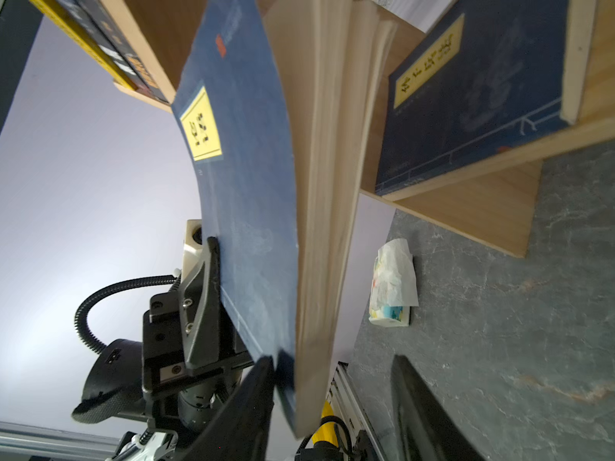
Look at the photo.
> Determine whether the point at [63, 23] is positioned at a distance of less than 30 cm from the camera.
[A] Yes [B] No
[A]
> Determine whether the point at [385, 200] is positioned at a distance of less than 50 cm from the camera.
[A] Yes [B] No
[A]
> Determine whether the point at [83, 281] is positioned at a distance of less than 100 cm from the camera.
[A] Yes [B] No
[A]
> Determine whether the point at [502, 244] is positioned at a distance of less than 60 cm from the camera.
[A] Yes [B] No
[A]
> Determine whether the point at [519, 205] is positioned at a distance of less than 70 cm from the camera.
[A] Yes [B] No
[A]
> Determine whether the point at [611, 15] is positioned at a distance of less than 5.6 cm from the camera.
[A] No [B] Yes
[A]
